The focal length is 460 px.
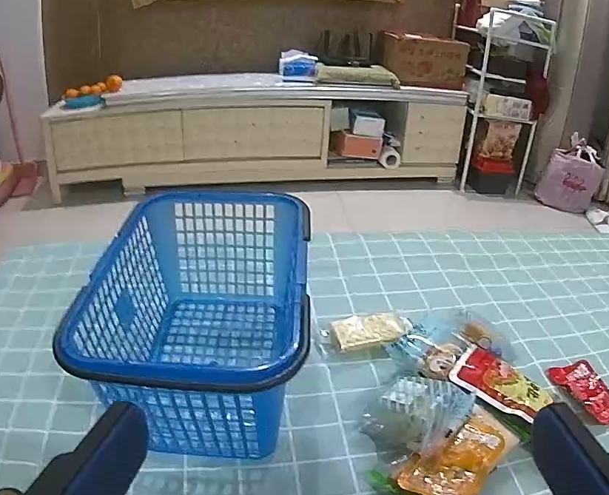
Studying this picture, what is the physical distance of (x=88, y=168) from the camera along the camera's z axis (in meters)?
1.617

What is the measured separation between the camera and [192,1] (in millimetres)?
1656

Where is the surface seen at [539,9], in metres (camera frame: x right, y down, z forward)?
(0.951, -1.005, 1.513)

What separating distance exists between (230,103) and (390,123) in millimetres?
661

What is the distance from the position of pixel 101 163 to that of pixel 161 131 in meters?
0.276

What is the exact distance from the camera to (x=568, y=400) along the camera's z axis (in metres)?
0.386

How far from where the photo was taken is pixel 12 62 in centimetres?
158.8

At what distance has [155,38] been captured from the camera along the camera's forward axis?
1718 mm

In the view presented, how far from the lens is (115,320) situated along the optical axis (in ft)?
1.209

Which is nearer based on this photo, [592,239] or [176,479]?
[176,479]

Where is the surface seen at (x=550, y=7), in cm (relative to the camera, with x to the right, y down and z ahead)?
(105.0, -107.4, 157.7)

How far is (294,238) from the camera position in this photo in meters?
0.431

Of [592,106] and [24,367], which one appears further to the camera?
[592,106]

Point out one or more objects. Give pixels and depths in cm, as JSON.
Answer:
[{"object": "pale yellow packet", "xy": [367, 331], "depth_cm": 46.3}, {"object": "long TV cabinet", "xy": [256, 137], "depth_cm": 167.3}, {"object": "empty blue plastic basket", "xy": [189, 322], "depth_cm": 48.4}, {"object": "small red sachet", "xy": [585, 392], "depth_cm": 39.0}, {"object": "red packet", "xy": [500, 381], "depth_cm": 36.8}, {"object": "orange packet", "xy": [452, 459], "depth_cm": 31.2}]

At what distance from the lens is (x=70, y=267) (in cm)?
56.2

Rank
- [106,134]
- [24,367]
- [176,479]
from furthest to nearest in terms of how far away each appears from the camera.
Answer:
[106,134]
[24,367]
[176,479]

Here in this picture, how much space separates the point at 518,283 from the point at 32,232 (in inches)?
62.47

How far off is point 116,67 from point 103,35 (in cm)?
16.5
